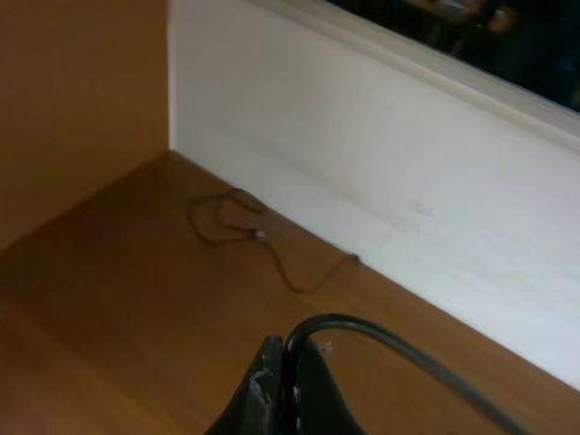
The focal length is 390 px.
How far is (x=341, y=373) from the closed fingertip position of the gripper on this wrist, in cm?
54.8

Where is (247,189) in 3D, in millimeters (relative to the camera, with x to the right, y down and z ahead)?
(-90, -60, 830)

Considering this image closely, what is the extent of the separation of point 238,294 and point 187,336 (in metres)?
0.11

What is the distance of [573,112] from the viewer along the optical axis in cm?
50.1

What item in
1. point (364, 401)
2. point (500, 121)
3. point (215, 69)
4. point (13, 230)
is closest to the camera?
point (500, 121)

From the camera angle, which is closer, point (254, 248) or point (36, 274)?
point (36, 274)

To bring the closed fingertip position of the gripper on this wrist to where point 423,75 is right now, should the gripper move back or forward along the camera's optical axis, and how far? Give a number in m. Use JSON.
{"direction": "forward", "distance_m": 0.435}

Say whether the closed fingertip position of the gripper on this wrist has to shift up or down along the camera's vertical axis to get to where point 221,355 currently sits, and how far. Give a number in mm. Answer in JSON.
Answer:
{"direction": "down", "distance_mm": 168}

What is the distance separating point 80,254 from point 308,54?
48.2 cm

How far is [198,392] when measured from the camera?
53.3cm

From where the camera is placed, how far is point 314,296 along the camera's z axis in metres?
0.69

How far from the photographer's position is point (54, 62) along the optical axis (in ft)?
1.81

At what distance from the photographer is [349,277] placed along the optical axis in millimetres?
733

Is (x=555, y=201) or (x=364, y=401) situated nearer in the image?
(x=555, y=201)

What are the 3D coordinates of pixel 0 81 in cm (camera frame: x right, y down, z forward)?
(-36.7, -17.2, 50.2)

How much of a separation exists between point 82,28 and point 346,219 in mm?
516

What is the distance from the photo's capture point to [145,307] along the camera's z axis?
0.60m

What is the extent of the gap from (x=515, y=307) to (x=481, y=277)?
77 millimetres

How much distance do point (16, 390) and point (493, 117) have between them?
698 millimetres

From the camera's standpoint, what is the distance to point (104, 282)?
2.017ft

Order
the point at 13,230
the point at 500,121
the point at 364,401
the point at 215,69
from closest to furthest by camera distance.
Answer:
the point at 500,121
the point at 364,401
the point at 13,230
the point at 215,69

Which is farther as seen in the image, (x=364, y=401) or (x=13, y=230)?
(x=13, y=230)

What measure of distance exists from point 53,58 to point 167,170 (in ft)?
1.02

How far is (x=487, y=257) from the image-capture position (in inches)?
24.64

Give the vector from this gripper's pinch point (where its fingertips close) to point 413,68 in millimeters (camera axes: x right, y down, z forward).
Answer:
(168, -238, 437)

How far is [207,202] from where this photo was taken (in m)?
0.79

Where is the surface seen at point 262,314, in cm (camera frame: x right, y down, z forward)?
(-4.4, 15.8, 63.8)
